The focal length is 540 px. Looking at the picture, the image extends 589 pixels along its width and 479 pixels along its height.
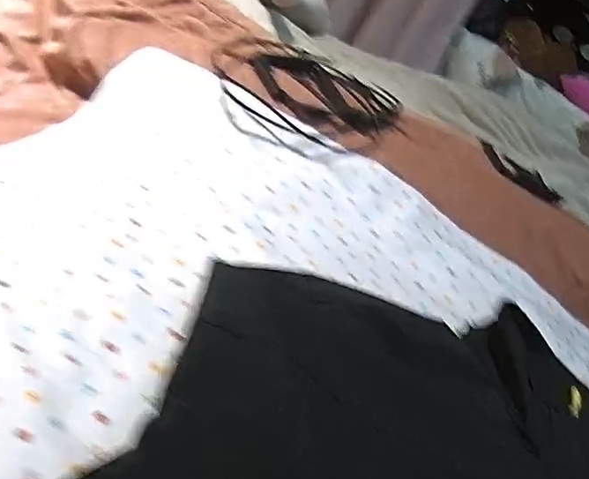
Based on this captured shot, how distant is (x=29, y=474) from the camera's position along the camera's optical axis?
198 mm

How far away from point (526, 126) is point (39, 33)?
0.885m

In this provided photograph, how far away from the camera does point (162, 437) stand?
0.224 m

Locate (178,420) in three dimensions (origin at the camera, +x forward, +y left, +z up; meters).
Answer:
(0.236, 0.054, -0.082)

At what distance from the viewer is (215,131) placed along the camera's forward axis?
54.0cm

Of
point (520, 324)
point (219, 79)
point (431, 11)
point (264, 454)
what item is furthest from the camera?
point (431, 11)

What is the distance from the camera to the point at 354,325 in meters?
0.363

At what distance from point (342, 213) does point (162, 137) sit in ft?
0.617

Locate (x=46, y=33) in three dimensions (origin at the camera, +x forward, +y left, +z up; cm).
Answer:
(56.2, 27.8, 26.3)

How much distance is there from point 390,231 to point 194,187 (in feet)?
0.627

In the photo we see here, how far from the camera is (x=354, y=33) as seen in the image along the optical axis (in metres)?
1.335

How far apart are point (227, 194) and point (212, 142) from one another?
8.4 cm

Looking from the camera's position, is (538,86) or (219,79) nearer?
(219,79)

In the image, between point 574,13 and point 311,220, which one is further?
point 574,13

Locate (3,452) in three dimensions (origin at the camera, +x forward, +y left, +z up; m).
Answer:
(0.201, 0.131, -0.086)

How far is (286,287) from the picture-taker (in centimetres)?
37.0

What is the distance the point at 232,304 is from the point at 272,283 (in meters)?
0.045

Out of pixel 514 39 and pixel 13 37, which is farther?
pixel 514 39

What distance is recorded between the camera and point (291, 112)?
57.9cm

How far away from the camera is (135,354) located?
0.948 feet

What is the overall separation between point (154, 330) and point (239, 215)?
16.5cm

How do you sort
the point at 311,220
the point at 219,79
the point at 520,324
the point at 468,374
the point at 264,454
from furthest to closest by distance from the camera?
the point at 219,79
the point at 311,220
the point at 520,324
the point at 468,374
the point at 264,454

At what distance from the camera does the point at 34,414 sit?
226 millimetres
